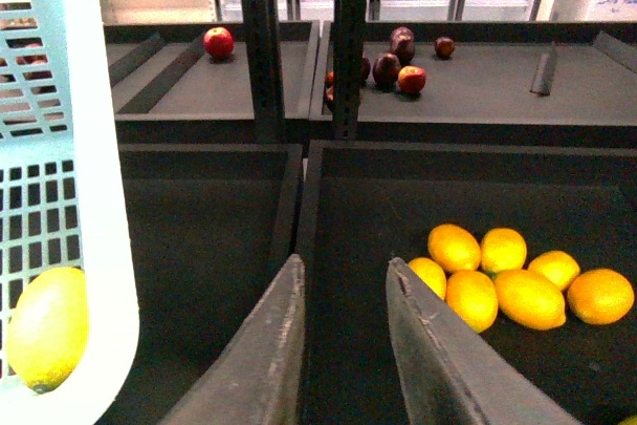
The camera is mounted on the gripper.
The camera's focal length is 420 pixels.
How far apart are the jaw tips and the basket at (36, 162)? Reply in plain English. The distance from the fingertips to the basket at (36, 162) is 14.2 in.
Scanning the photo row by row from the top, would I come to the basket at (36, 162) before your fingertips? Yes.
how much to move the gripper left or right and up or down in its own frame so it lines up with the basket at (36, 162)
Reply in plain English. To line the gripper up with the basket at (36, 162) in its own frame, it should move 9.8 in left and 3.9 in down.
